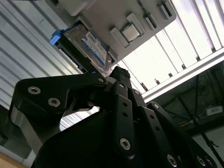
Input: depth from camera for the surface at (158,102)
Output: 1447 millimetres.
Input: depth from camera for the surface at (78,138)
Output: 65 millimetres.
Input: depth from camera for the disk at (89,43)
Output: 254 millimetres.
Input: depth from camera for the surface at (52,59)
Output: 378 millimetres.
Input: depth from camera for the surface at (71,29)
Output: 221 millimetres.
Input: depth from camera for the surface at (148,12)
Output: 305 millimetres.
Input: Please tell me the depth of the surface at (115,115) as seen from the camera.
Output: 79 millimetres.
